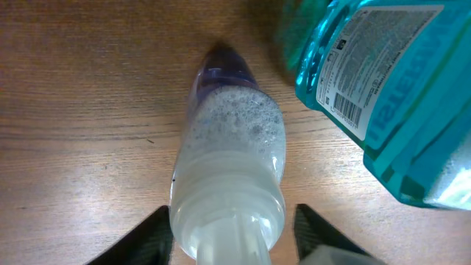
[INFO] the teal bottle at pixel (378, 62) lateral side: right
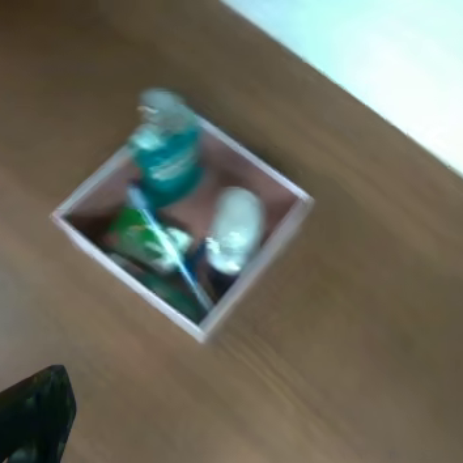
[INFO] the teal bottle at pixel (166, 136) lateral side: left
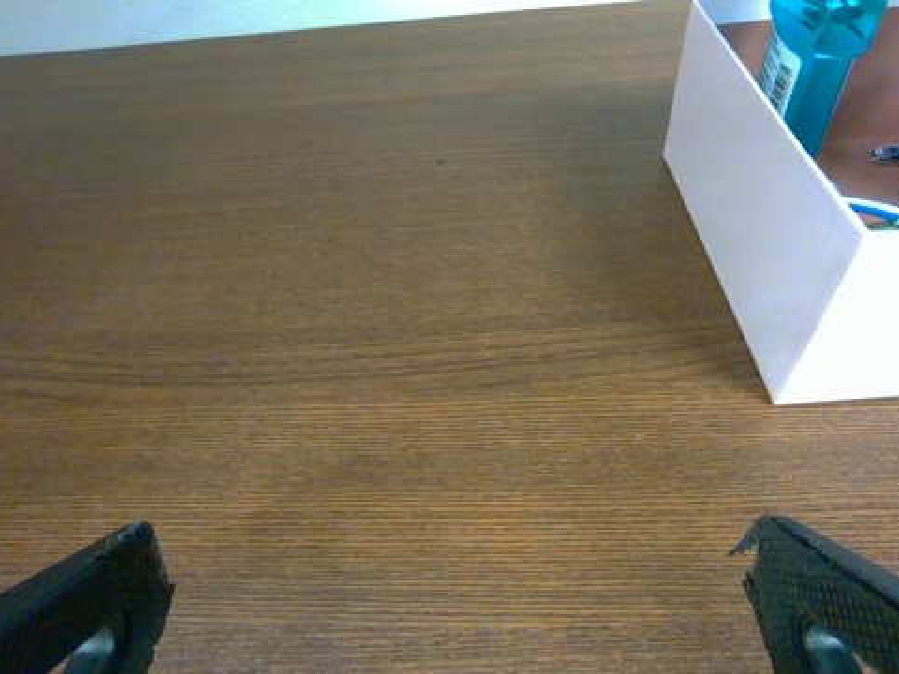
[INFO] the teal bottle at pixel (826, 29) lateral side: right
